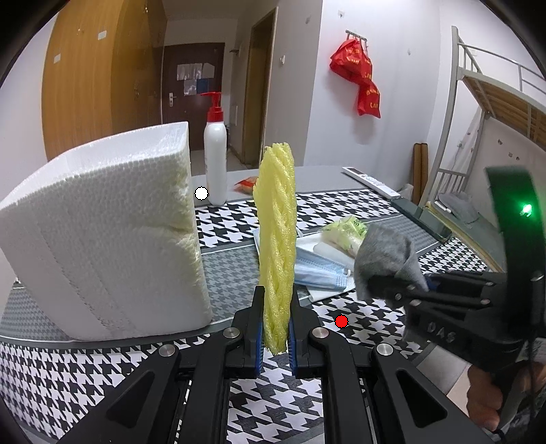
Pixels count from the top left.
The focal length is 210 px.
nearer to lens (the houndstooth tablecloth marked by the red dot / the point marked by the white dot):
the houndstooth tablecloth marked by the red dot
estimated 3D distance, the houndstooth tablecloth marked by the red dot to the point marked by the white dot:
34 cm
